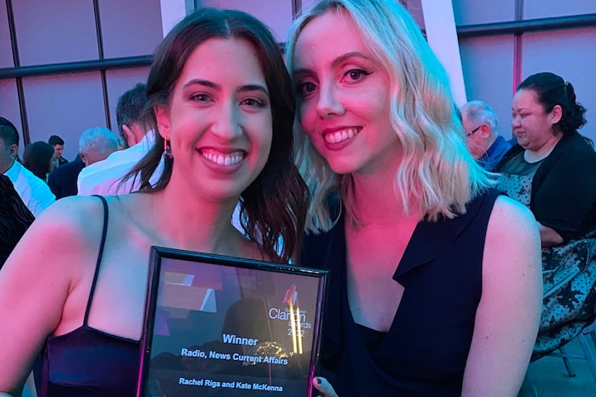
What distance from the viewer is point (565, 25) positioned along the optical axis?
962 cm

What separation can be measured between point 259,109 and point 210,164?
205 mm

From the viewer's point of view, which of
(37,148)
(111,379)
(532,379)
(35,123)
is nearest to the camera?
(111,379)

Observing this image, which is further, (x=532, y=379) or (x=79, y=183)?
(x=532, y=379)

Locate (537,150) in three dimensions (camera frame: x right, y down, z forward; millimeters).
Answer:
(1662, -332, 3599)

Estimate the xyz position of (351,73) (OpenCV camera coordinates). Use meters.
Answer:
(0.16, -0.38, 1.55)

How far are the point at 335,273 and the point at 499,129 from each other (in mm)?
9467

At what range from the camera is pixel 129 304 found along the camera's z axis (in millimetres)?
1233

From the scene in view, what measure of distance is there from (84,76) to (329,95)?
1212 cm

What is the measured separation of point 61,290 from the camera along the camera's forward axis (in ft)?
3.94

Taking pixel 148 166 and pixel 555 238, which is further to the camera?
pixel 555 238

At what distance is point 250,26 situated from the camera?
1394 millimetres

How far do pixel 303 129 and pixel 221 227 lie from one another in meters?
0.44

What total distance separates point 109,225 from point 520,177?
3.00 metres

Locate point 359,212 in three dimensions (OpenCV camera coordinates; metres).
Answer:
(0.21, 0.05, 1.79)

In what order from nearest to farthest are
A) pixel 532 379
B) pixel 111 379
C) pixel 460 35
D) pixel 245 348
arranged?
1. pixel 245 348
2. pixel 111 379
3. pixel 532 379
4. pixel 460 35

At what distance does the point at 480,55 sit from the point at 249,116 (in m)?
10.0

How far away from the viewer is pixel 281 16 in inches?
436

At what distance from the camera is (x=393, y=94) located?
1.55 m

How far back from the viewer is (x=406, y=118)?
5.24ft

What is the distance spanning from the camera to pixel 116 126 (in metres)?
12.2

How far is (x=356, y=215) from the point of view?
1791 millimetres
